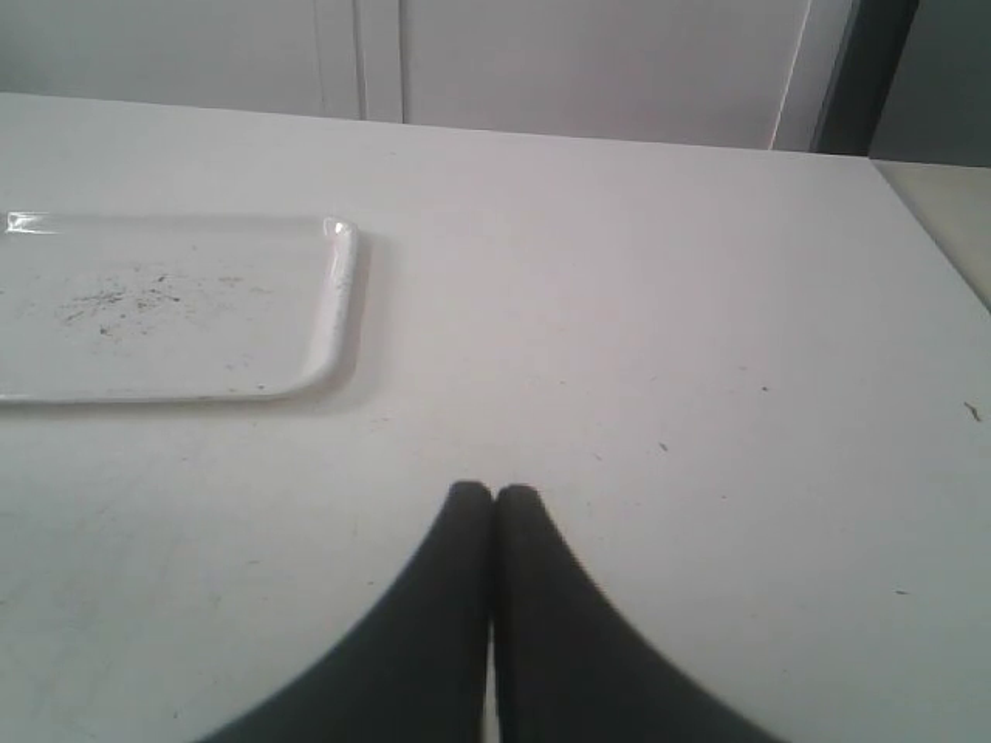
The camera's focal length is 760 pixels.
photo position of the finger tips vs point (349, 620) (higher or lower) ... Higher.
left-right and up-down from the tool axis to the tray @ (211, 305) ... 162 mm left, then 68 mm down.
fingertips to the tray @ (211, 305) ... 374 mm.
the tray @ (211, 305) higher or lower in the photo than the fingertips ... Higher.
